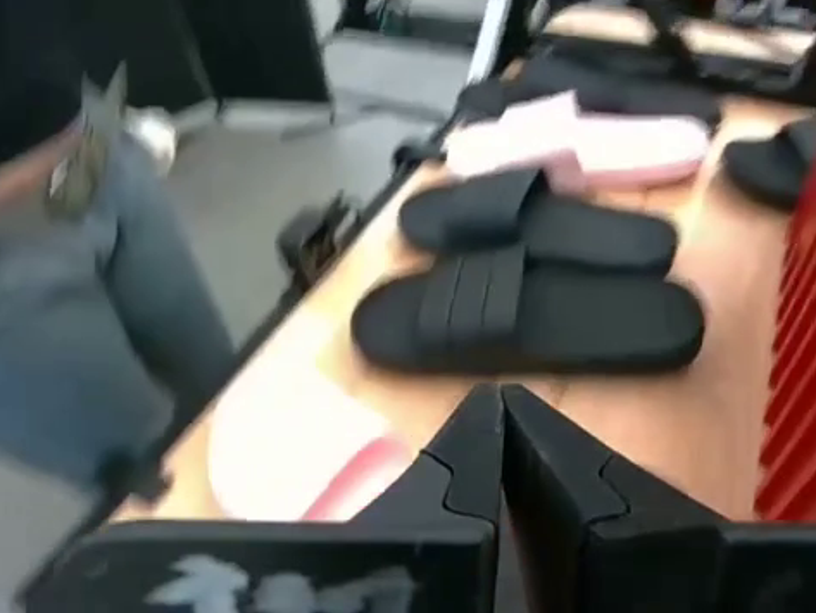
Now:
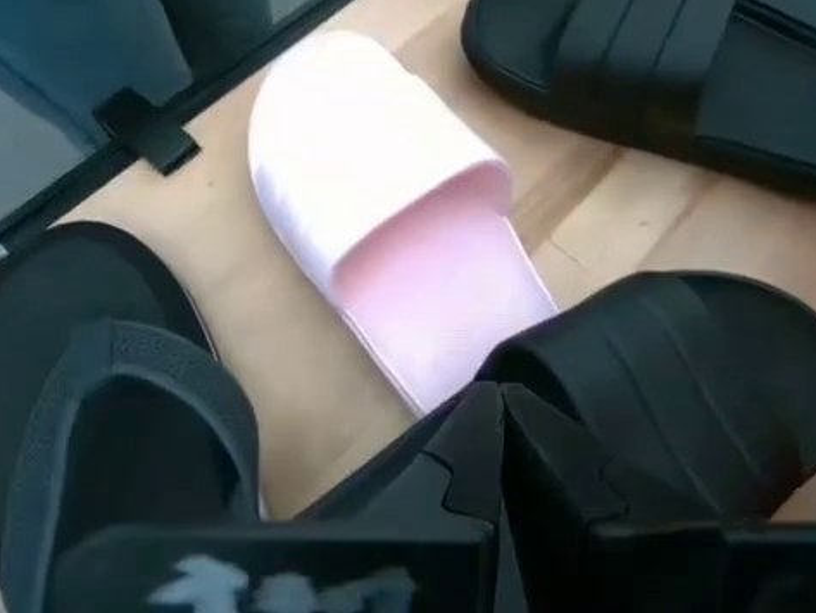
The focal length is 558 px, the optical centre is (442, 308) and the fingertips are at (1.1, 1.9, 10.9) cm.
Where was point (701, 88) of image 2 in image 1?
[519, 329]
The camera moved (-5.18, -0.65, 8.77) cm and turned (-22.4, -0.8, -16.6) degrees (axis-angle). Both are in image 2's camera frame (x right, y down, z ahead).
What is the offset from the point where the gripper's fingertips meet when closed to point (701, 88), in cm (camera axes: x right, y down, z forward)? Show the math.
In image 1: (519, 329)
Lens distortion: small
Corrected for the turn = (519, 329) rotated by (22.4, 0.8, 16.6) degrees = (555, 130)
Shift in x = 555 - 701 = -146 px
Pixels from centre = 555 - 442 = 113 px
Depth = (focal length * move right - pixels from centre * move ahead) / shift = (558 * (-5.18) - 113 * 8.77) / (-146) = (-2890.44 - 991.01) / (-146) = -3881.45 / (-146) = 26.6 cm
Right of the camera ~ 12.5 cm
Down from the camera ~ -10.6 cm
Offset = (right, down, depth) - fingertips = (12.5, -10.6, 26.6) - (1.1, 1.9, 10.9) = (11.4, -12.5, 15.7) cm
Between the fingers? no
